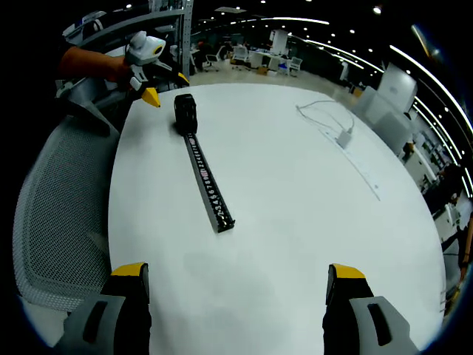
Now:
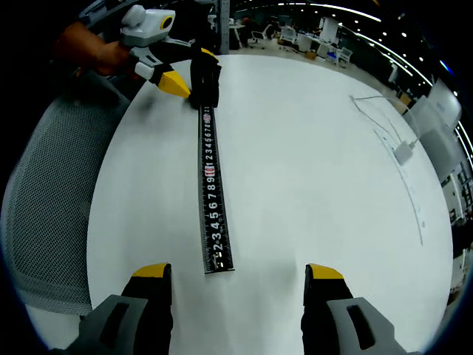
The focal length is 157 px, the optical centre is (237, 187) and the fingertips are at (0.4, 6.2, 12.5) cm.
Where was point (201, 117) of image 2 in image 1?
[188, 141]
